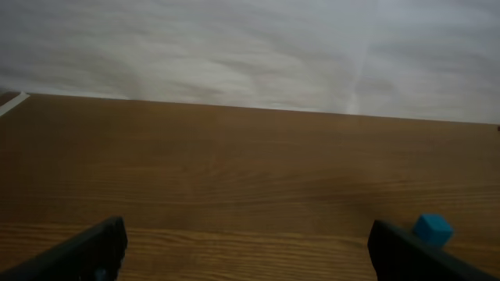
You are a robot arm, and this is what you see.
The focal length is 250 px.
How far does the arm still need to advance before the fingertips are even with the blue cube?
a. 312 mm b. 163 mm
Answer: b. 163 mm
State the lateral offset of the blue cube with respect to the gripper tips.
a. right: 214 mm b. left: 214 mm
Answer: a. right: 214 mm
